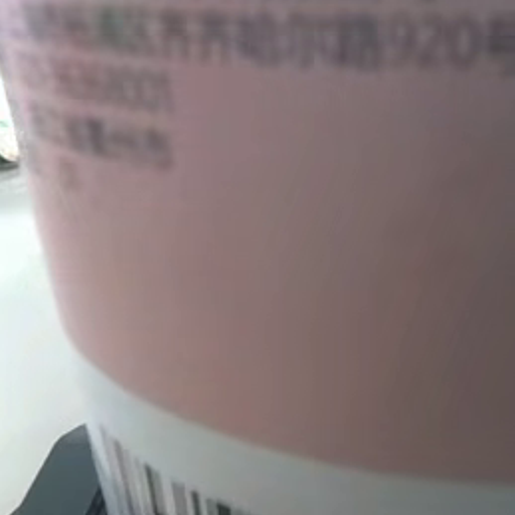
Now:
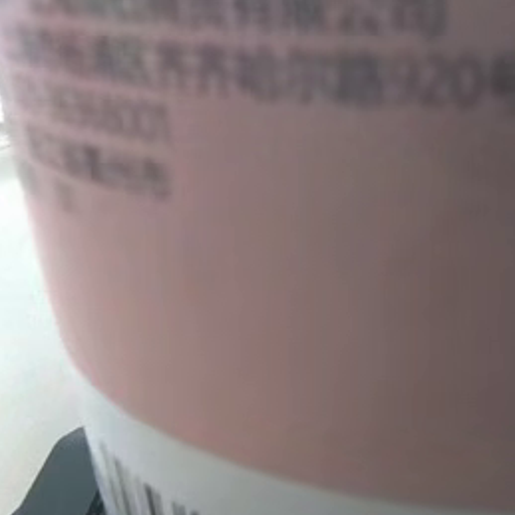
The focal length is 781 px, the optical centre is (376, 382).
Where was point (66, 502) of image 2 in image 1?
on the gripper
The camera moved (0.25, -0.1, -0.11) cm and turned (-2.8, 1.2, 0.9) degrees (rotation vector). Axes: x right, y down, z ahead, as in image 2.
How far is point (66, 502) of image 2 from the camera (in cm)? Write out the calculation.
Match in image 1: it moves with the camera, so can't triangulate
Estimated depth ~ 6.6 cm
